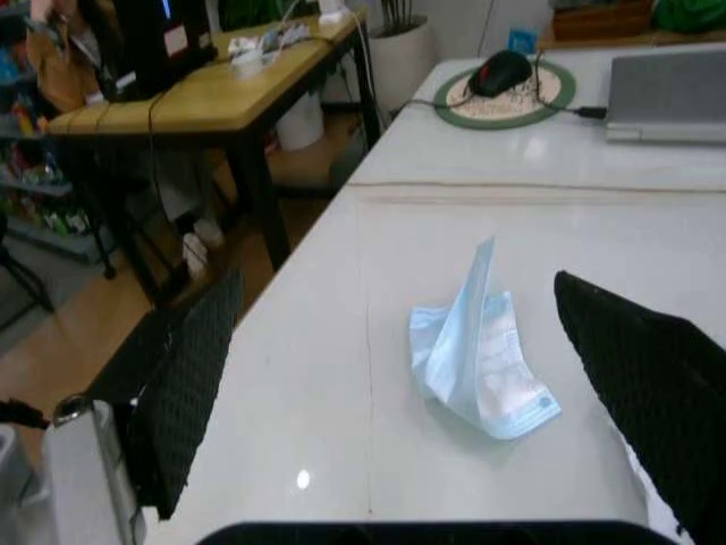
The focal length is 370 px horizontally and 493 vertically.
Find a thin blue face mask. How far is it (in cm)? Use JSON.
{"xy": [467, 360], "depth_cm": 25.2}
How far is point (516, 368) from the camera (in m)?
0.277
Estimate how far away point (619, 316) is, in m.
0.091
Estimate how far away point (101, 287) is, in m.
1.980
